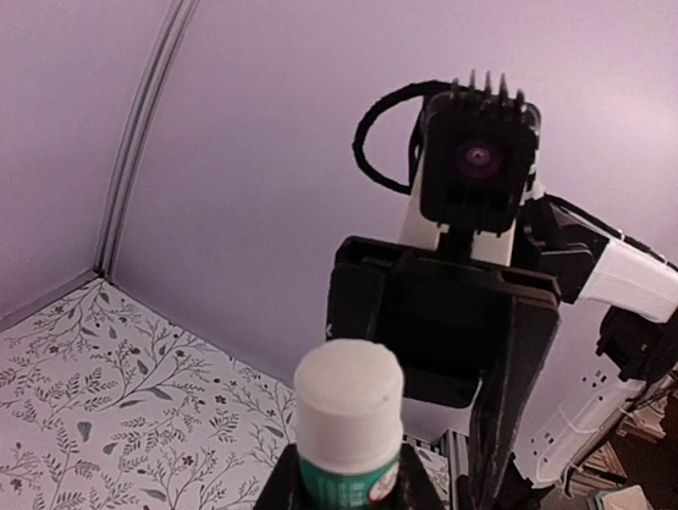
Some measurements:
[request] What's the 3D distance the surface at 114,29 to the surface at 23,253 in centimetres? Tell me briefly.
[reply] The distance of the surface at 114,29 from the surface at 23,253 is about 34.9 centimeters.
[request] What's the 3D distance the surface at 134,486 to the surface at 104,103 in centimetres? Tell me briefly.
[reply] The distance of the surface at 134,486 from the surface at 104,103 is about 52.9 centimeters.
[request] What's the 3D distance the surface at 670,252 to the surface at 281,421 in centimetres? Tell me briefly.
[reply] The distance of the surface at 670,252 from the surface at 281,421 is about 70.0 centimeters.
